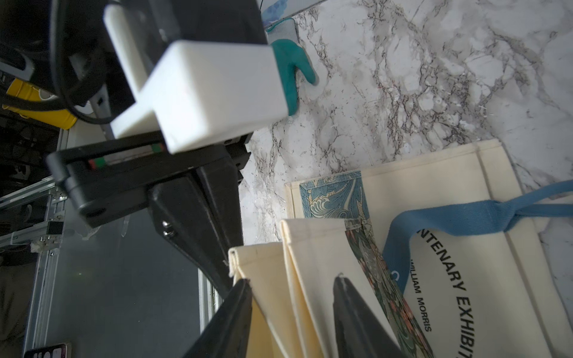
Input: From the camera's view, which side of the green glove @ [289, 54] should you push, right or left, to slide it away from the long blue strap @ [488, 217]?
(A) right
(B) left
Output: A
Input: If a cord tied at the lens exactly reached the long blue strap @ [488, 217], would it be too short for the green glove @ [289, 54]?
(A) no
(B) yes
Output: B
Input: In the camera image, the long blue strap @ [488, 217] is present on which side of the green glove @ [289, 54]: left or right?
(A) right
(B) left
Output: A
